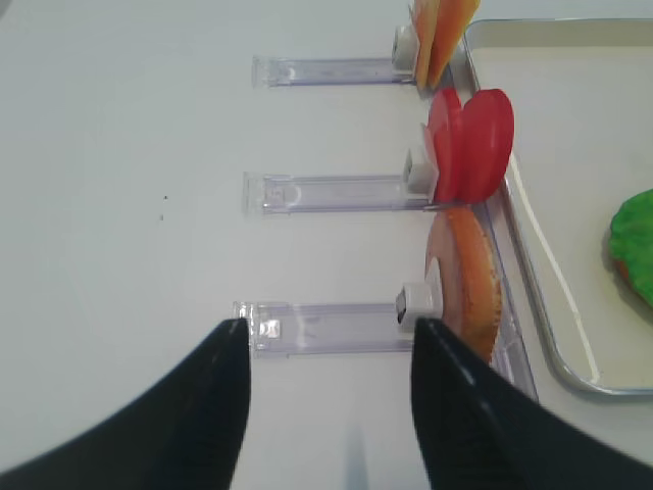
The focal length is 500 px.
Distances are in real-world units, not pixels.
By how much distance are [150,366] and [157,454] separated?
0.900 feet

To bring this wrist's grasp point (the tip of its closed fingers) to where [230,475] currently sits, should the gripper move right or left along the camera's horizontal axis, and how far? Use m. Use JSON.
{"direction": "left", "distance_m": 0.021}

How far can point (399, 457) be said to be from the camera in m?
0.29

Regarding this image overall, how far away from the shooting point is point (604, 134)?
1.414 ft

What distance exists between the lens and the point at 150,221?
0.38m

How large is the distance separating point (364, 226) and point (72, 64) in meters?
0.34

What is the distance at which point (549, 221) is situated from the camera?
1.254 ft

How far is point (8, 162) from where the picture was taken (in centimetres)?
41.5

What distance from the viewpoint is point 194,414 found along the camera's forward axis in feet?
0.25

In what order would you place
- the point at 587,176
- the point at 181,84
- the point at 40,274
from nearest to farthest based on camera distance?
1. the point at 40,274
2. the point at 587,176
3. the point at 181,84

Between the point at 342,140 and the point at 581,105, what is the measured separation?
0.22 m

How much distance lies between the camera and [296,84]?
1.555 ft

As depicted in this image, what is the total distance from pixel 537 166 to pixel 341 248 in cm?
18.0

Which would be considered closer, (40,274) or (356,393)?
(356,393)

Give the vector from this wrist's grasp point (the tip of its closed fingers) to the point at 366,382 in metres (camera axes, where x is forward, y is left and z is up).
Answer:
(0.190, -0.023, -0.071)

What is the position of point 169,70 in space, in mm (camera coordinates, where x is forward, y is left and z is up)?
(485, 152, 146)

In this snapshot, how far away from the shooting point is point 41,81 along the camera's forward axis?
47.5cm

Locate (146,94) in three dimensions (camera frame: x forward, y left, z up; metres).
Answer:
(0.465, 0.168, 0.118)

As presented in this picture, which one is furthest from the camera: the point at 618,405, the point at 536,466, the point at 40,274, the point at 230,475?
the point at 40,274

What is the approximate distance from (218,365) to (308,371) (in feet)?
0.77

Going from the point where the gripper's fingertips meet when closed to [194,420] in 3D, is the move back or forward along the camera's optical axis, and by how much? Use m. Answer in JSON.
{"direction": "back", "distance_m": 0.046}

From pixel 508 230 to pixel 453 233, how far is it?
130mm

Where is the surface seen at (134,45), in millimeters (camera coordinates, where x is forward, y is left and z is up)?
(508, 195, 178)

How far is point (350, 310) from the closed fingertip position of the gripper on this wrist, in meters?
0.22

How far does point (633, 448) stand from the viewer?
291mm

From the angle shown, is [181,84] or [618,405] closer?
[618,405]
